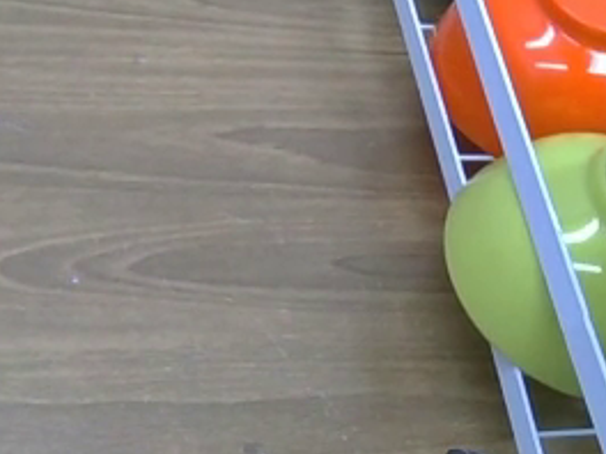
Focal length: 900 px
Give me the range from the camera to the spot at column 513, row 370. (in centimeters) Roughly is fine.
35 centimeters.
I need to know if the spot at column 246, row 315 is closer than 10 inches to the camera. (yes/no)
No.
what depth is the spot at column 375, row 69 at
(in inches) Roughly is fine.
20 inches.
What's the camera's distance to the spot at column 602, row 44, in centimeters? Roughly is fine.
40 centimeters.
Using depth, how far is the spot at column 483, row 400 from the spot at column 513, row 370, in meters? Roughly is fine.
0.06 meters.
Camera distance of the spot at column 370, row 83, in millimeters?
496 millimeters.
